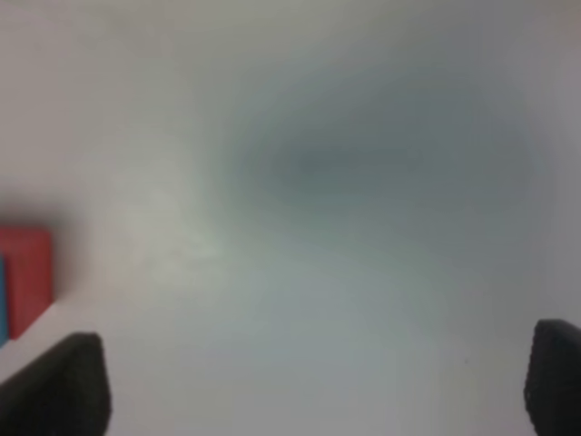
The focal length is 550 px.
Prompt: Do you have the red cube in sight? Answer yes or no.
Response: yes

